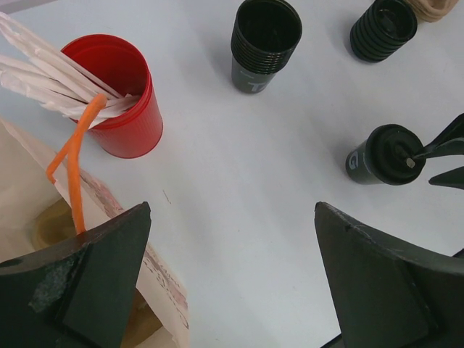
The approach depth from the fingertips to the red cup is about 7.2 inches.
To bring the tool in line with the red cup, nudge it left.
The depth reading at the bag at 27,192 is 12.4 inches.
